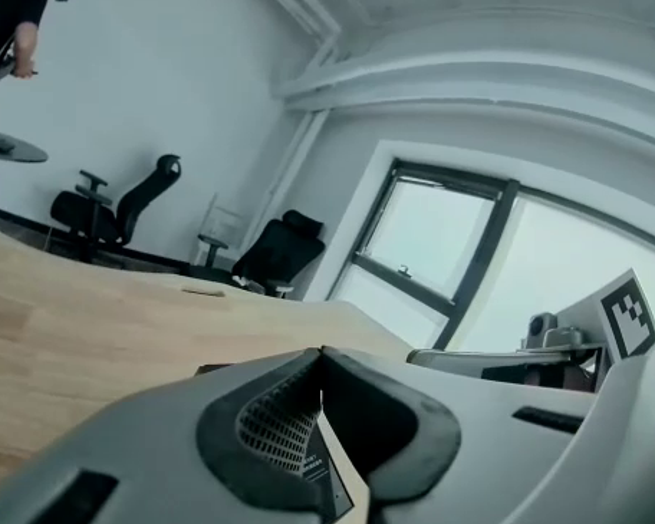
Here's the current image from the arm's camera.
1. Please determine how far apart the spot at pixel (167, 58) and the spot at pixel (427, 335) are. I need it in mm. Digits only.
2839
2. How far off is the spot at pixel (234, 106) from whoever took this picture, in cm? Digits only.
158.5
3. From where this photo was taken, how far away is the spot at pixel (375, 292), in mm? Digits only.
1657
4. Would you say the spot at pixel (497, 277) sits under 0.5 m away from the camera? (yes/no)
No.
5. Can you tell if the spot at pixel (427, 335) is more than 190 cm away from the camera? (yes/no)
No.
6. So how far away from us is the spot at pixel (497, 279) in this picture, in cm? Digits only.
117.2
